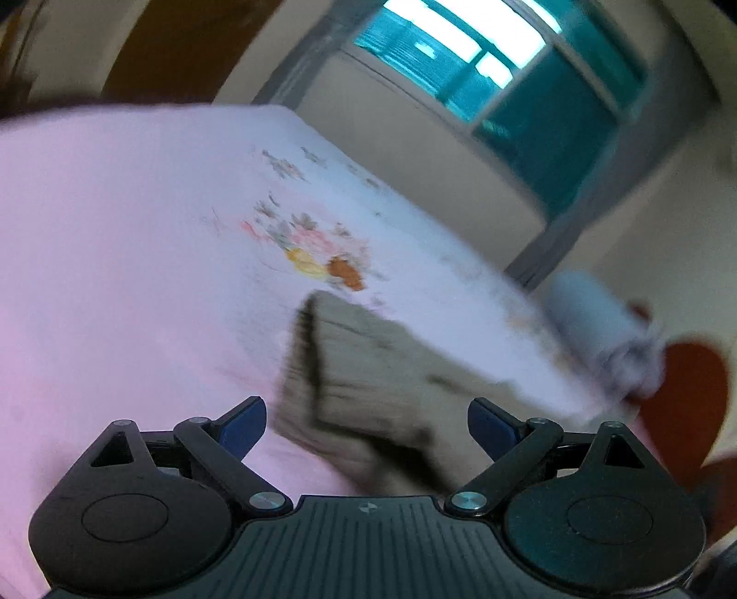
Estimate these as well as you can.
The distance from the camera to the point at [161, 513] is 5.0 centimeters.
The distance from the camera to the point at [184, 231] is 26.7 centimeters.
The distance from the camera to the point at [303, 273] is 35.6 centimeters.
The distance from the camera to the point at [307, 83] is 138.5 centimeters.
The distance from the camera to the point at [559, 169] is 172.1 centimeters.
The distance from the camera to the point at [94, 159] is 23.1 centimeters.
